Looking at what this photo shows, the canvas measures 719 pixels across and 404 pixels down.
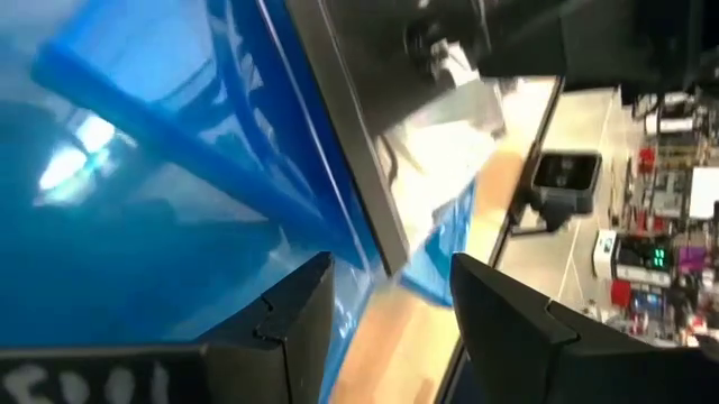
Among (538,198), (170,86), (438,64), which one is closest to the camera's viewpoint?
(170,86)

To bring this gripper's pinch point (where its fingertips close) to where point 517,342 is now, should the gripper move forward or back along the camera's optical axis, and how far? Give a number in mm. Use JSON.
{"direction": "back", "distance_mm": 40}

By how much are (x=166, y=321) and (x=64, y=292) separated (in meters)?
0.026

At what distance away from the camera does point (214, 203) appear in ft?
0.369

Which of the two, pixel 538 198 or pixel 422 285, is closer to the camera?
pixel 422 285

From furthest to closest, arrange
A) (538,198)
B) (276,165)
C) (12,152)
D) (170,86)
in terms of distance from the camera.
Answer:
1. (538,198)
2. (276,165)
3. (170,86)
4. (12,152)

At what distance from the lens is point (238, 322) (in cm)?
6.4

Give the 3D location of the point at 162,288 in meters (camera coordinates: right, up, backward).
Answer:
(-0.057, -0.024, -0.102)

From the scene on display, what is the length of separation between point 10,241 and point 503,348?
109mm

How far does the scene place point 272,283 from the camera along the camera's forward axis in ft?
0.424

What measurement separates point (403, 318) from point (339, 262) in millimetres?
62

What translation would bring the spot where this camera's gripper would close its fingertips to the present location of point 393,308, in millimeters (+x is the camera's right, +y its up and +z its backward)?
(6, -34, -77)

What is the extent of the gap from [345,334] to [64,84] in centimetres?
13.0

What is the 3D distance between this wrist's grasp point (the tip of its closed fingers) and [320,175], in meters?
0.053

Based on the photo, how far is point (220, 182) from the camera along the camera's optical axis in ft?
0.376

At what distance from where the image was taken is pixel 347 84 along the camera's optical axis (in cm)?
12.7

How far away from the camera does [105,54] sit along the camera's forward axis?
0.089 meters

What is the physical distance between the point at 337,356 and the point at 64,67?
0.136 m

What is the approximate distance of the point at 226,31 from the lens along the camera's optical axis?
0.112m

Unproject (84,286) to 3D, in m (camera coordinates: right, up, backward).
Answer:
(-0.069, -0.020, -0.089)

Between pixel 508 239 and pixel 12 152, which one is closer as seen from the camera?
pixel 12 152

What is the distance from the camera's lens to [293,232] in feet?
0.445

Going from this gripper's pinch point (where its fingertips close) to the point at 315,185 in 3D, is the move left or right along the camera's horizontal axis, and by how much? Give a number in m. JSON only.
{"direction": "left", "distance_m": 0.028}

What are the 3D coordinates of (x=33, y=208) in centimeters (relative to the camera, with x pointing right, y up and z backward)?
(-7.4, -0.1, -8.1)

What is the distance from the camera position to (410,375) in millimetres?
202

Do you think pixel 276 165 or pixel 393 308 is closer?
pixel 276 165
